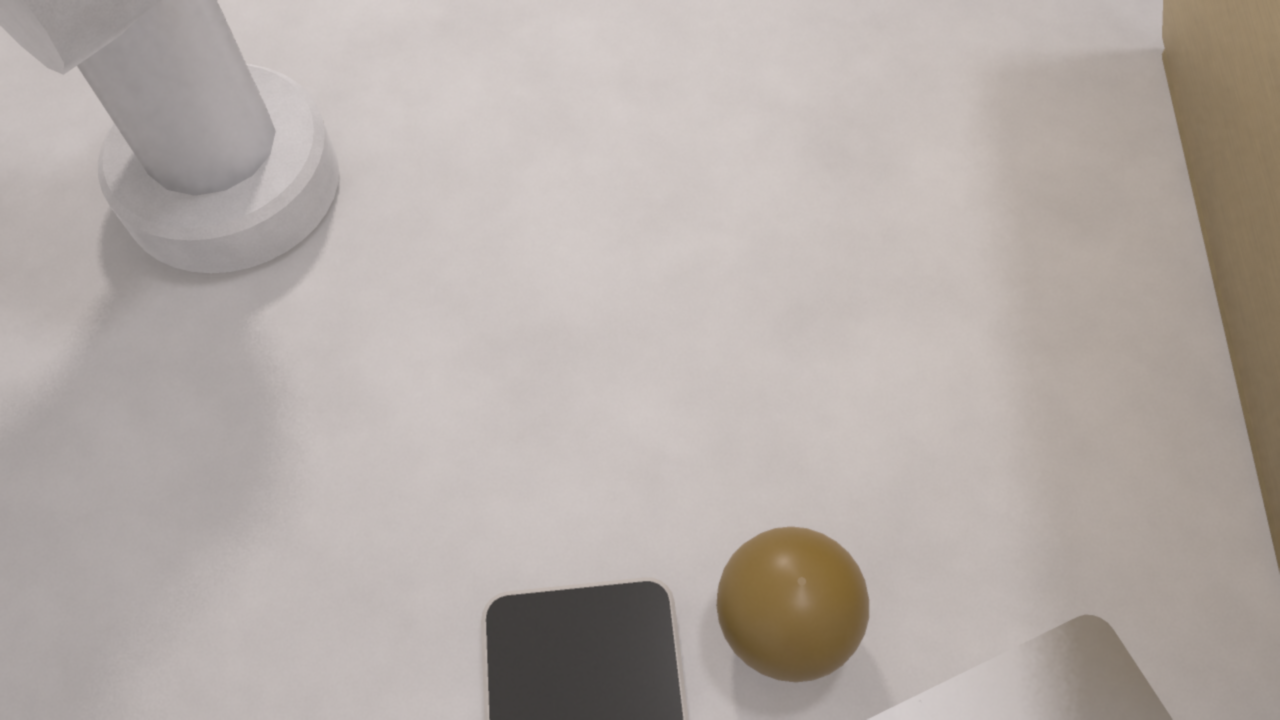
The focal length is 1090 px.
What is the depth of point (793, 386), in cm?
48.1
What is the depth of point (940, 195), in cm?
52.9
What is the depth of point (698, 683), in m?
0.421
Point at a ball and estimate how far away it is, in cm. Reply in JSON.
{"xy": [793, 604], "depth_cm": 37.9}
